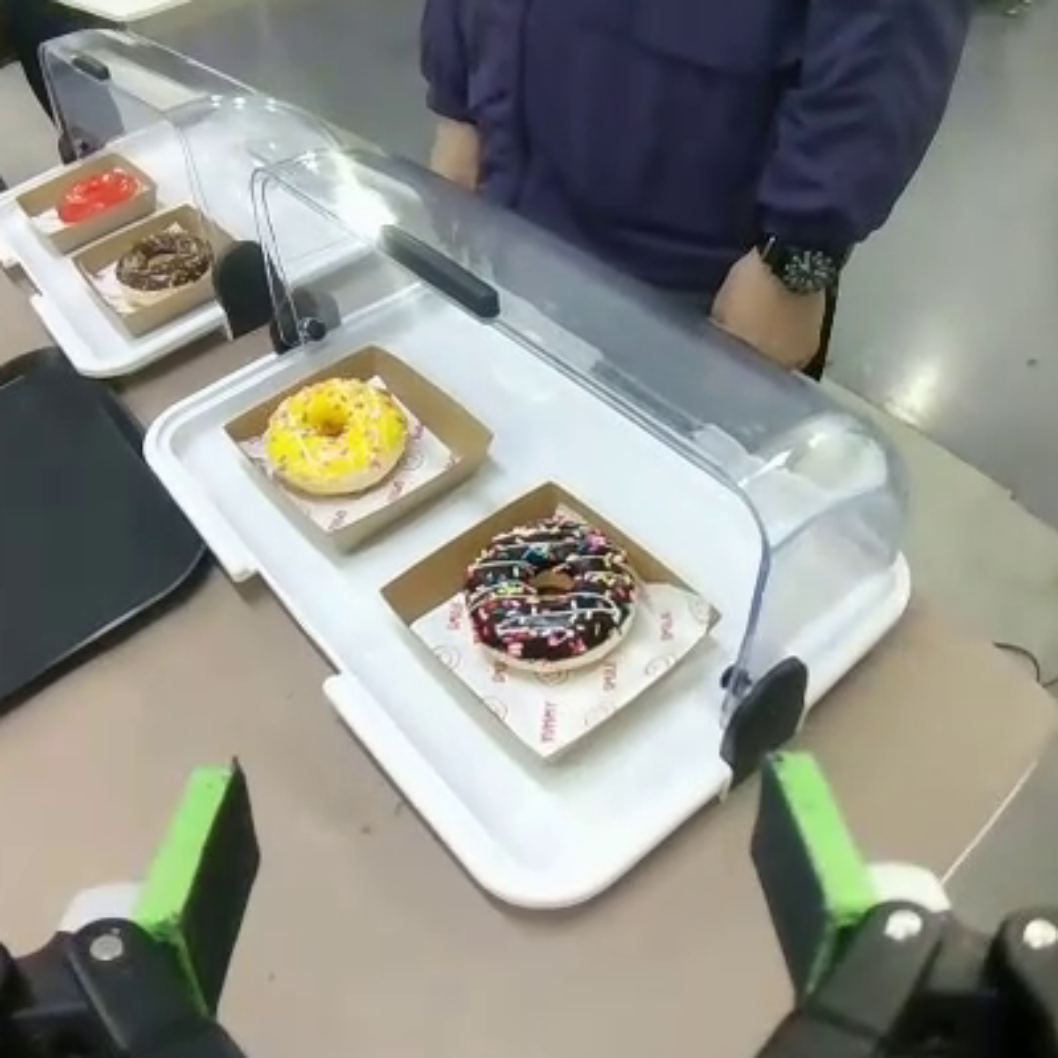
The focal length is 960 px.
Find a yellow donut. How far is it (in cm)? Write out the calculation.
Location: (339, 432)
Edges: (265, 436), (406, 436)
Apparent size = 406 - 265 = 141 px
Physical size: about 9.3 cm
Distance from the camera = focal length * physical size / apparent size = 960 * 9.3 / 141 = 63.3 cm
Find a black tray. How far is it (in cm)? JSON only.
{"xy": [3, 532], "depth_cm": 64.3}
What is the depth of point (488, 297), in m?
0.45
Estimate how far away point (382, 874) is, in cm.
44.6
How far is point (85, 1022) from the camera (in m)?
0.09
